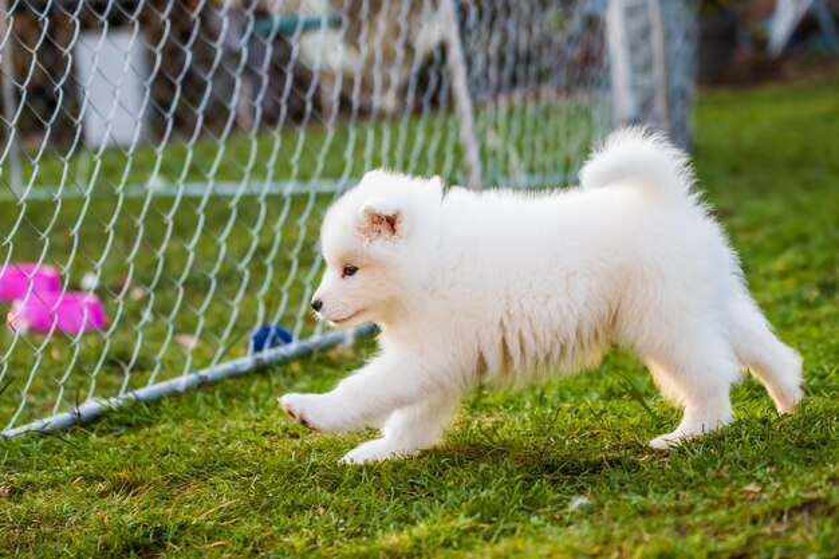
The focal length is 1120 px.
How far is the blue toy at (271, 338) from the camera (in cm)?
377.0
